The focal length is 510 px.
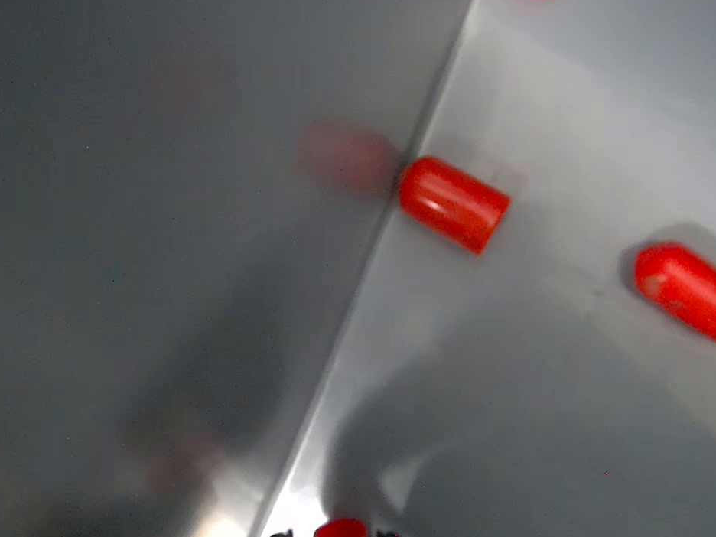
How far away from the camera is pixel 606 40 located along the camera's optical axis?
0.091 m

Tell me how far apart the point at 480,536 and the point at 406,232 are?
0.056 metres

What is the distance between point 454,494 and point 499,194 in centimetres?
5.4

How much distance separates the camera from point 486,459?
0.098 meters

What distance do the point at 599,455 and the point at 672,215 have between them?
4.1 centimetres

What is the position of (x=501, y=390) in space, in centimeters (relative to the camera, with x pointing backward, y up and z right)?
(-9.7, -2.1, 2.7)

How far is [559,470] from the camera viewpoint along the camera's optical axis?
0.310ft

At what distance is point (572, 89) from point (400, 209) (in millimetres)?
36

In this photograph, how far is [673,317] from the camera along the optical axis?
89mm

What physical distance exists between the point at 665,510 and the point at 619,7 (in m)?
0.081

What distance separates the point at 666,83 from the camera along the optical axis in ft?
0.290

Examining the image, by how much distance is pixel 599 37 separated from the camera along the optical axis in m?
0.091

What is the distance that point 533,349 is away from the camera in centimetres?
9.5

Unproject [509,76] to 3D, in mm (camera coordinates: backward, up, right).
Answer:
(-96, 33, 28)

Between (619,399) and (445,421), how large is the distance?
31mm

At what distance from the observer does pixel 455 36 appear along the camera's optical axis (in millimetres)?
95

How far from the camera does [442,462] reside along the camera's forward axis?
10.0 centimetres

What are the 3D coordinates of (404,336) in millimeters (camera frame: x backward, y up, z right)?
(-101, -12, 9)
